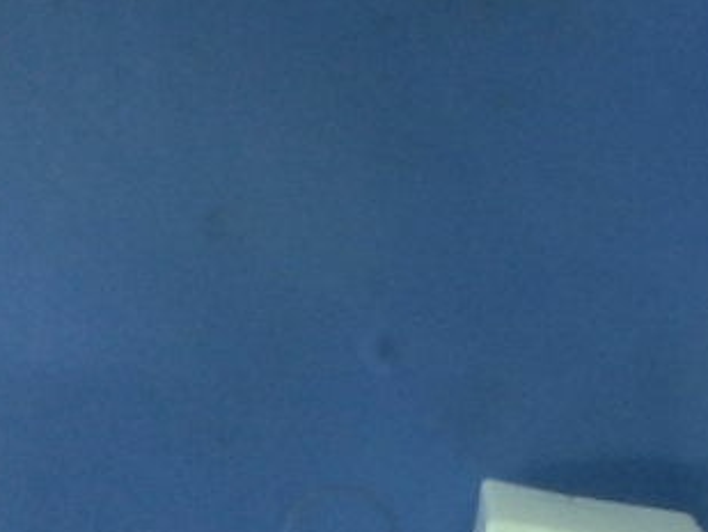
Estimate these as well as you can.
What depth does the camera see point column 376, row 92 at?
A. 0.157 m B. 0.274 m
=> A
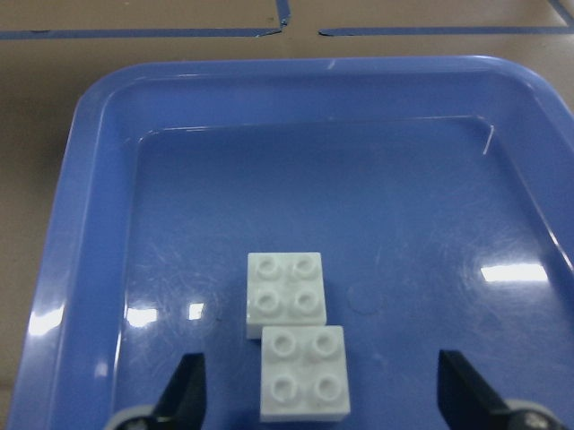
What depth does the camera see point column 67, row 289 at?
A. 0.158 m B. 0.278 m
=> A
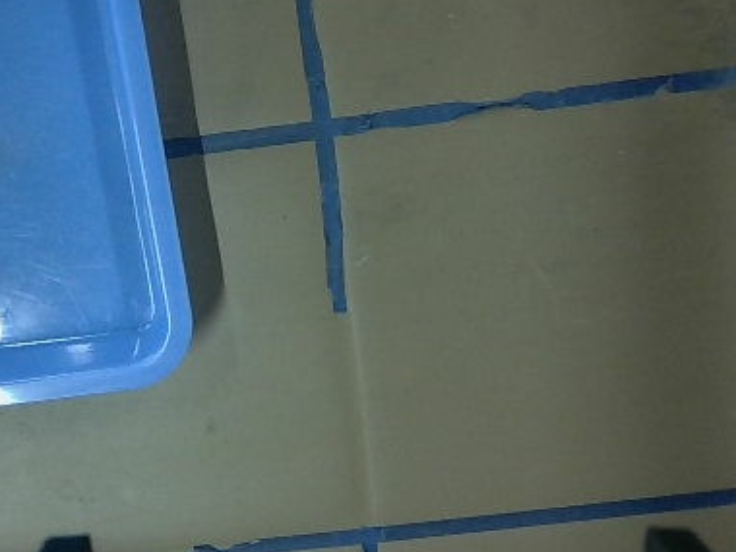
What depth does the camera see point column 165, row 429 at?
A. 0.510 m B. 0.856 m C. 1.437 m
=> A
